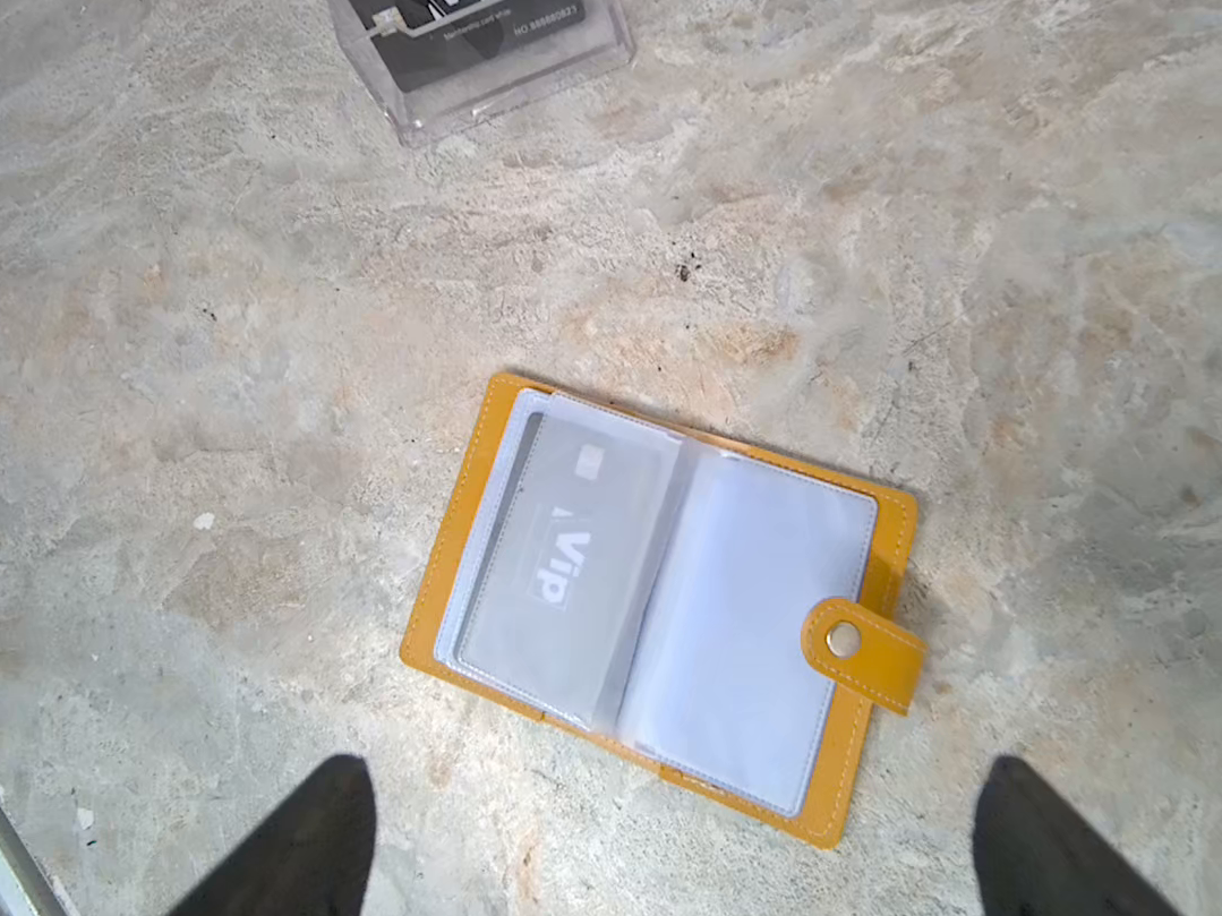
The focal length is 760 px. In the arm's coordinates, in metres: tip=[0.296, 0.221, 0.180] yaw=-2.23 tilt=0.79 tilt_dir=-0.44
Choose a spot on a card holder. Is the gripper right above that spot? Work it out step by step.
Card holder: pixel (663, 575)
Spot straight below the gripper: (760, 691)
Offset right in the picture ≈ -0.031 m
Offset up in the picture ≈ 0.035 m
Picture right, in the arm's axes = (cos(yaw), sin(yaw)) = (cos(-2.23), sin(-2.23)) = (-0.612, -0.790)
Picture up, in the arm's axes = (-sin(yaw), cos(yaw)) = (0.790, -0.612)
Move = offset right * picture right + offset up * picture up = -0.031 * (-0.612, -0.790) + 0.035 * (0.790, -0.612) = (0.047, 0.003) m
New position = tip + move = (0.296, 0.221) + (0.047, 0.003) = (0.343, 0.224) m
Length of the move = sqrt(0.047^2 + 0.003^2) = 0.047 m
Lined up (within 0.02 m)? 0.047 >= 0.02, so no
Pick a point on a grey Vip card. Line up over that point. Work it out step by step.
Grey Vip card: pixel (572, 565)
Spot straight below the gripper: (760, 691)
Offset right in the picture ≈ -0.063 m
Offset up in the picture ≈ 0.039 m
Picture right, in the arm's axes = (cos(yaw), sin(yaw)) = (cos(-2.23), sin(-2.23)) = (-0.612, -0.790)
Picture up, in the arm's axes = (-sin(yaw), cos(yaw)) = (0.790, -0.612)
Move = offset right * picture right + offset up * picture up = -0.063 * (-0.612, -0.790) + 0.039 * (0.790, -0.612) = (0.069, 0.026) m
New position = tip + move = (0.296, 0.221) + (0.069, 0.026) = (0.365, 0.247) m
Length of the move = sqrt(0.069^2 + 0.026^2) = 0.074 m
Already lined up (within 0.02 m)? 0.074 >= 0.02, so no
